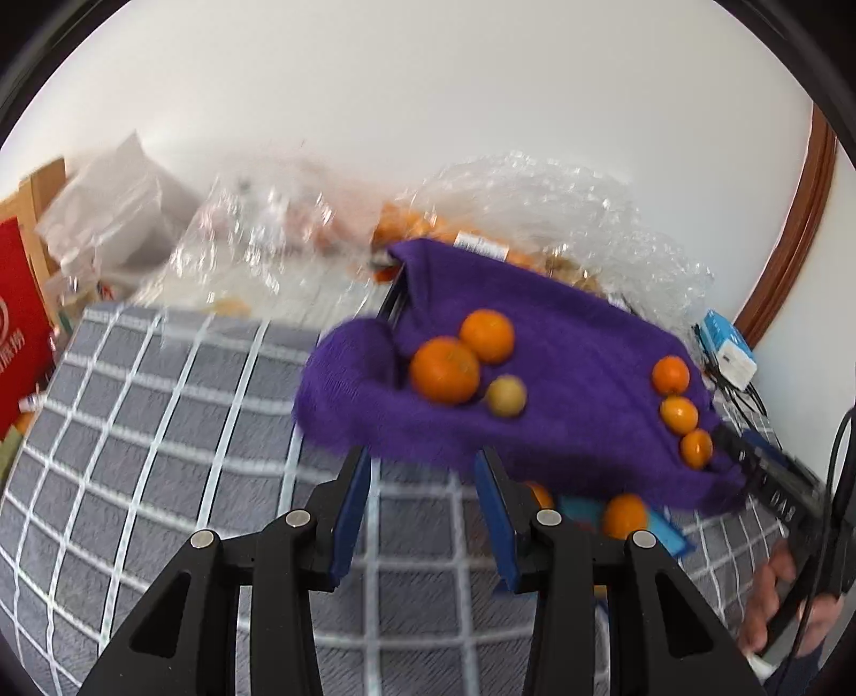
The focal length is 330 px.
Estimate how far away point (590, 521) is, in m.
0.164
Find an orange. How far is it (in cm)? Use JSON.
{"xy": [444, 368], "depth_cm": 18.2}
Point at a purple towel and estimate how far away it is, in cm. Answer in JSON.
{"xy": [589, 433], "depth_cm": 21.0}
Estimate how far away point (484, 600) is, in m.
0.125
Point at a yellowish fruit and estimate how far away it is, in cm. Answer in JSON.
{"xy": [506, 392], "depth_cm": 19.2}
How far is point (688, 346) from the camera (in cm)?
37.2
